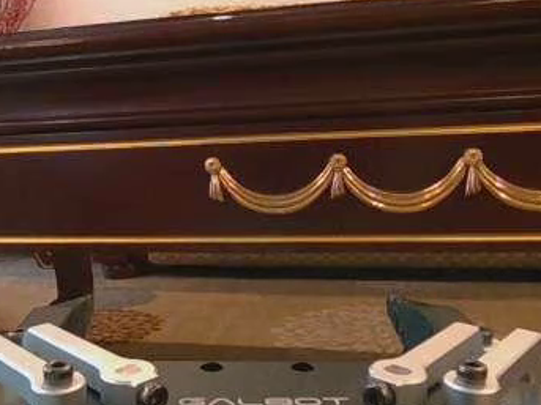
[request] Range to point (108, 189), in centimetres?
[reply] Around 56.9 centimetres
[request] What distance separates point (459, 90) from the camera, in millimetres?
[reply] Around 501 millimetres
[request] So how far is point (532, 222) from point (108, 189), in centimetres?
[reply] Around 36.6 centimetres
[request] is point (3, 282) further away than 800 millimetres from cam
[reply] Yes
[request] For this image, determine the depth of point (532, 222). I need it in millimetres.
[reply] Around 515 millimetres
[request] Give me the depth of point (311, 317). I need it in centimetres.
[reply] Around 141.7 centimetres
